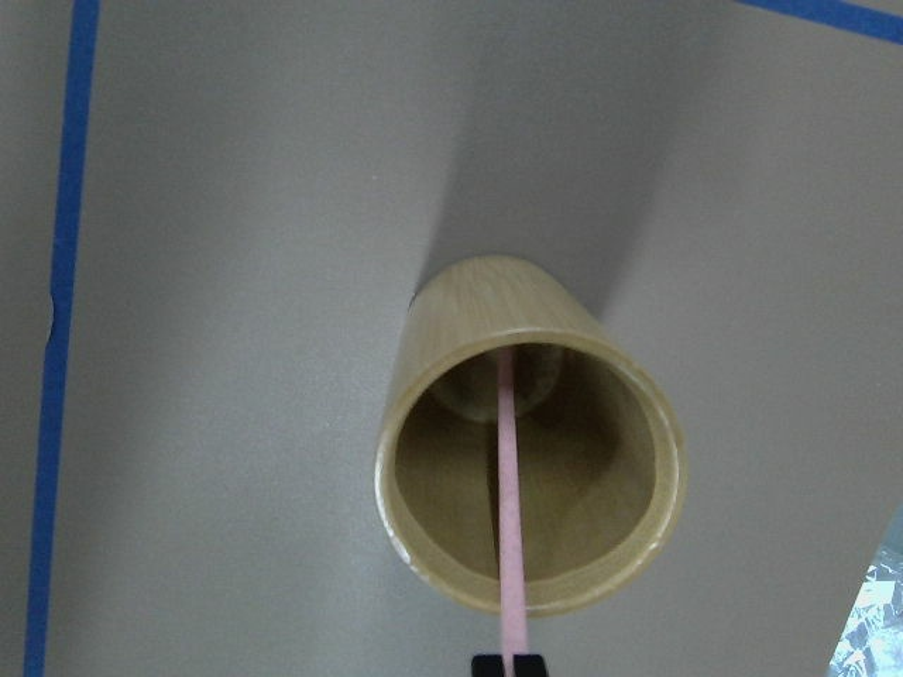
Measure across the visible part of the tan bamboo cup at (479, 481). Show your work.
Actual span ≈ 7.7 cm
Edge pixels: (402, 559), (614, 347)
Span in the image = √((614 − 402)² + (559 − 347)²) = 300 px
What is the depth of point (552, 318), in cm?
16.6
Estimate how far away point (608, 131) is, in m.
0.266
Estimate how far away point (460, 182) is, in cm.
27.0
